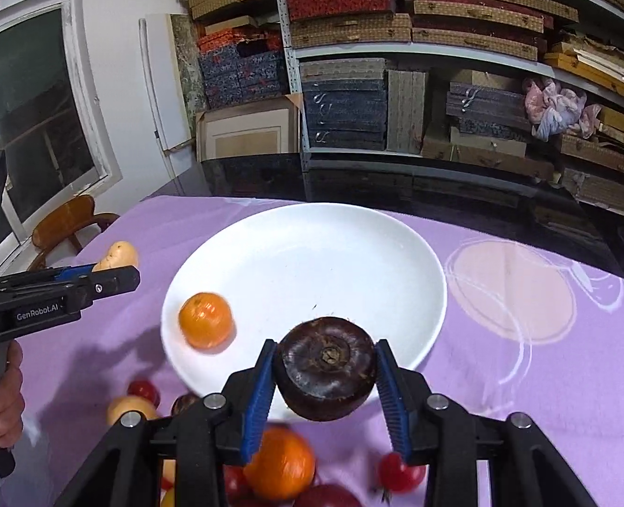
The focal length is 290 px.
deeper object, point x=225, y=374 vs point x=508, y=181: Point x=508, y=181.
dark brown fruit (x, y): x=326, y=367
